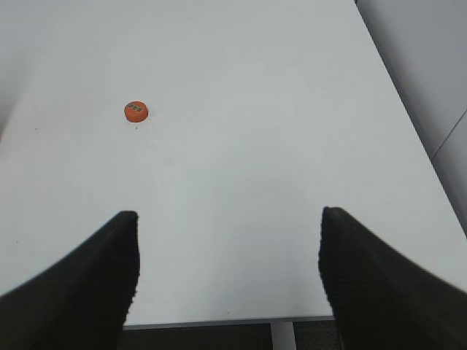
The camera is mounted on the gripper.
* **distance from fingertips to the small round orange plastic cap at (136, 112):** 38.4 centimeters
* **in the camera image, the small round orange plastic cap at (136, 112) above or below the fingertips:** above
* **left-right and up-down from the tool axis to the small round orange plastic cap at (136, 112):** left by 11.8 centimeters, down by 6.3 centimeters
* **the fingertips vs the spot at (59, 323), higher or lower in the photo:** higher
